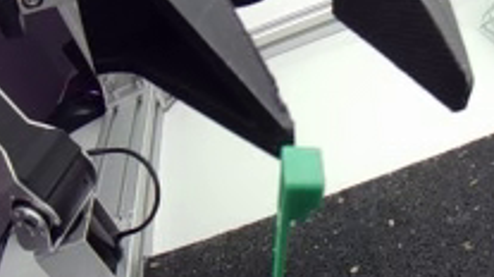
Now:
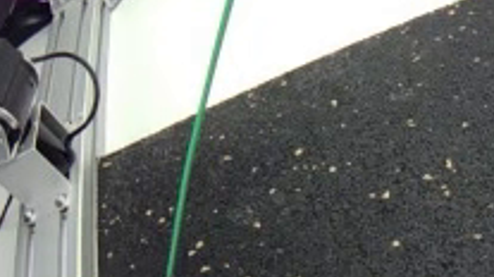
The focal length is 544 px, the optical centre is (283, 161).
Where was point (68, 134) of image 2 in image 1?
[119, 231]
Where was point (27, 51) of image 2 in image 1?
[80, 143]
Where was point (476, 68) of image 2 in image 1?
out of view
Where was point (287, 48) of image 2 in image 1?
[343, 165]
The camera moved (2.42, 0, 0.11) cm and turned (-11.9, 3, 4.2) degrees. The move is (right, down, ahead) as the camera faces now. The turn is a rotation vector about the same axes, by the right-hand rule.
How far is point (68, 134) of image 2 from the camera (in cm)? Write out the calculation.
In image 1: (119, 231)
Lens distortion: too large to triangulate
Estimated depth: about 49.2 cm
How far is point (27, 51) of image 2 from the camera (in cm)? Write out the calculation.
In image 1: (80, 143)
Lens distortion: too large to triangulate
Estimated depth: about 76.3 cm
